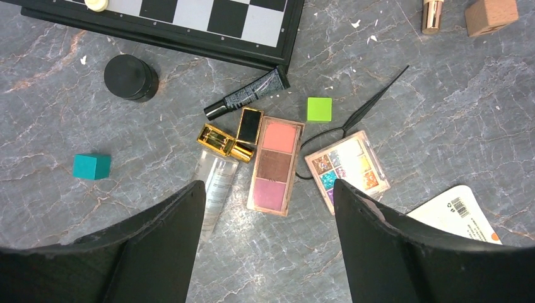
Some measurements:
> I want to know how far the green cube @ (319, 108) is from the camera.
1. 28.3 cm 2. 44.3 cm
1
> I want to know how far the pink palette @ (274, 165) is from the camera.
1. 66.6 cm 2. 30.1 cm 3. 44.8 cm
2
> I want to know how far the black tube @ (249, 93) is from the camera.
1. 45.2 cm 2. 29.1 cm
2
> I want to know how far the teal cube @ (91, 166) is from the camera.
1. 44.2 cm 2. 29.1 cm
2
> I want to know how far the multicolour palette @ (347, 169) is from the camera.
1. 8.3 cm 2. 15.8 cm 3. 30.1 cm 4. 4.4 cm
3
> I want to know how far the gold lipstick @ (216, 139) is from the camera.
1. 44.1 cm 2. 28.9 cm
2
